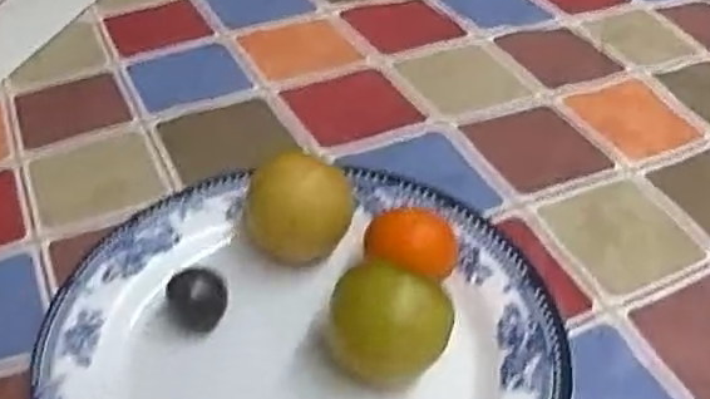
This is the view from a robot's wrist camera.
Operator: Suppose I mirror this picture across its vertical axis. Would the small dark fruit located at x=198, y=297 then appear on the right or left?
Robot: right
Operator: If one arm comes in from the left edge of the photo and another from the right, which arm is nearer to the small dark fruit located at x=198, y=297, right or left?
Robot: left
